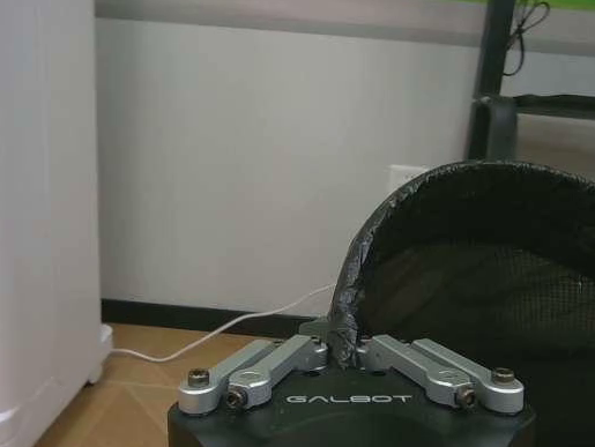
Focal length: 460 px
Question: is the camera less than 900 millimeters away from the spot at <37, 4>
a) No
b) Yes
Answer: b

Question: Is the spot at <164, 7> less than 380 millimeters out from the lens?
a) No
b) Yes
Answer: a

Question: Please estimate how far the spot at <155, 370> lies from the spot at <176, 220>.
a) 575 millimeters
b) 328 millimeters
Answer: b

